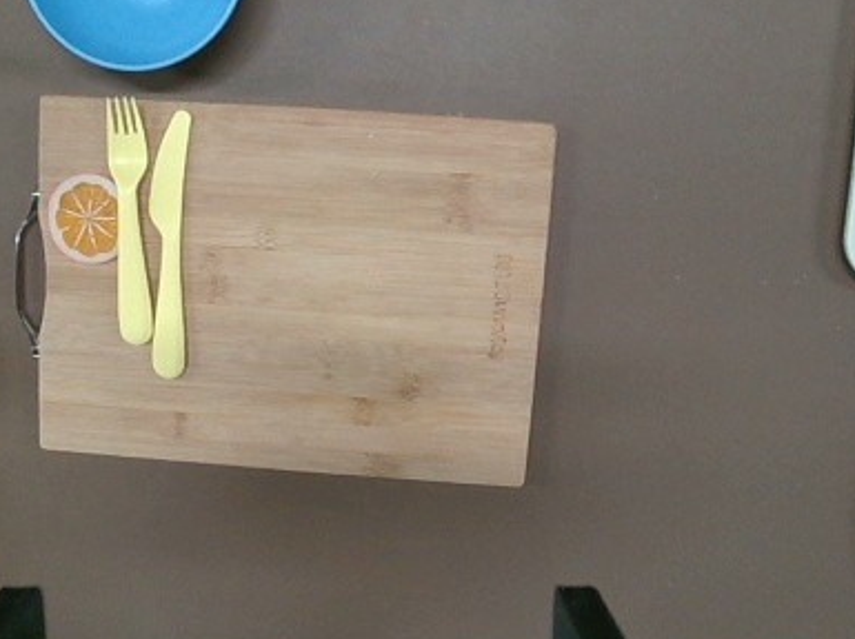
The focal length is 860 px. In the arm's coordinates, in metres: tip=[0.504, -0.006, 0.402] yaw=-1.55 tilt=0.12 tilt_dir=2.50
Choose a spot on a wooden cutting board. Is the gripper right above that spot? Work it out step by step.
Wooden cutting board: at (365, 247)
Where the gripper would land: (383, 267)
Error right in the image ≈ -0.012 m
Error up in the image ≈ 0.013 m
Image right, in the arm's axes = (cos(yaw), sin(yaw)) = (cos(-1.55), sin(-1.55)) = (0.021, -1.000)
Image up, in the arm's axes = (-sin(yaw), cos(yaw)) = (1.000, 0.021)
Move = error right · image right + error up · image up = -0.012 · (0.021, -1.000) + 0.013 · (1.000, 0.021) = (0.013, 0.012) m
New position = tip + move = (0.504, -0.006) + (0.013, 0.012) = (0.517, 0.006) m
Length of the move = √(0.013² + 0.012²) = 0.018 m
Lined up (within 0.02 m)? 0.018 < 0.02, so yes
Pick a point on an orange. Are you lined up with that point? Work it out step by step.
Orange: at (85, 203)
Where the gripper would land: (383, 267)
Error right in the image ≈ -0.191 m
Error up in the image ≈ 0.044 m
Image right, in the arm's axes = (cos(yaw), sin(yaw)) = (cos(-1.55), sin(-1.55)) = (0.021, -1.000)
Image up, in the arm's axes = (-sin(yaw), cos(yaw)) = (1.000, 0.021)
Move = error right · image right + error up · image up = -0.191 · (0.021, -1.000) + 0.044 · (1.000, 0.021) = (0.040, 0.192) m
New position = tip + move = (0.504, -0.006) + (0.040, 0.192) = (0.544, 0.186) m
Length of the move = √(0.040² + 0.192²) = 0.196 m
Lined up (within 0.02 m)? 0.196 ≥ 0.02, so no
